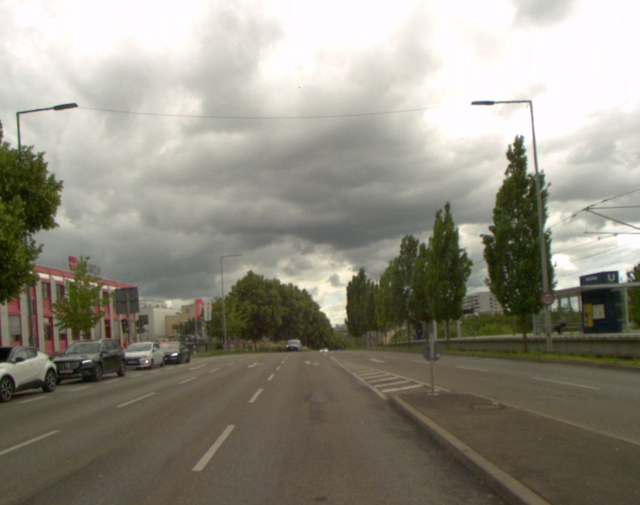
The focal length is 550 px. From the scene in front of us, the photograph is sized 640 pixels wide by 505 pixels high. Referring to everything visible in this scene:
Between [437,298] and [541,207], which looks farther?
[437,298]

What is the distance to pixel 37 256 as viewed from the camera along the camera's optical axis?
20267 mm

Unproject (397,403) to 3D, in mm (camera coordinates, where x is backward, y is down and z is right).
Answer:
(-10605, 3035, 1534)

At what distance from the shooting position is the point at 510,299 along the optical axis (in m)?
26.0

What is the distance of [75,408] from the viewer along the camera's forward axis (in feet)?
41.2

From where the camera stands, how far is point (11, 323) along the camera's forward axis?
38.0 metres

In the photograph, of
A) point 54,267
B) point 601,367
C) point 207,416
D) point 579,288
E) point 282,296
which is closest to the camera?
point 207,416

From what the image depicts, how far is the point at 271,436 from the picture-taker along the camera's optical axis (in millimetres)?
8426

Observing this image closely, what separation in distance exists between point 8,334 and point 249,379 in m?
27.1

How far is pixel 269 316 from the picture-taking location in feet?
243

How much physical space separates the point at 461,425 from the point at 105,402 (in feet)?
31.4

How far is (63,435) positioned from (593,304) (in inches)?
1248

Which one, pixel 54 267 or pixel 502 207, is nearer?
pixel 502 207

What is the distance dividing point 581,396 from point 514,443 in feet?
19.7

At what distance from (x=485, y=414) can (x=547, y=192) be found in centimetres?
1990

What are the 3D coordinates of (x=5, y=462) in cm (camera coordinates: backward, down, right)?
(-711, 291, -438)

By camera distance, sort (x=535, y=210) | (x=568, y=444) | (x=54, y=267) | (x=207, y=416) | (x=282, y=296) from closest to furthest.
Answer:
1. (x=568, y=444)
2. (x=207, y=416)
3. (x=535, y=210)
4. (x=54, y=267)
5. (x=282, y=296)

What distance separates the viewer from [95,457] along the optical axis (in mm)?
7220

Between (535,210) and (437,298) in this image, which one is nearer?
(535,210)

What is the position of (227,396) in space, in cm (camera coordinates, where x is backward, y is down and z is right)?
(-1418, 388, -250)

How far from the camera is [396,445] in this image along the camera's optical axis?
24.4ft

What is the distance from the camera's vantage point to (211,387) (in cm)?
1655

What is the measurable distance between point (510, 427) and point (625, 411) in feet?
11.3
